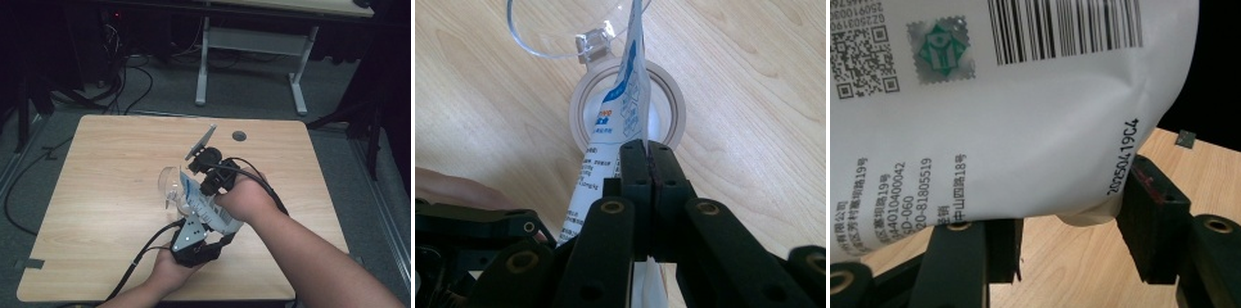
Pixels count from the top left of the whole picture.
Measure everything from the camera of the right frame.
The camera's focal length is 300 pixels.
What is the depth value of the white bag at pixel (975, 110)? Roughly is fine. roughly 0.07 meters
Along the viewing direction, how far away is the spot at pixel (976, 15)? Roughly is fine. roughly 0.07 meters
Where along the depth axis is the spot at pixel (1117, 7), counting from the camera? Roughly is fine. roughly 0.07 meters
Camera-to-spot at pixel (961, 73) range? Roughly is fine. roughly 0.07 meters
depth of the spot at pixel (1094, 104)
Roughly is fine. roughly 0.07 meters
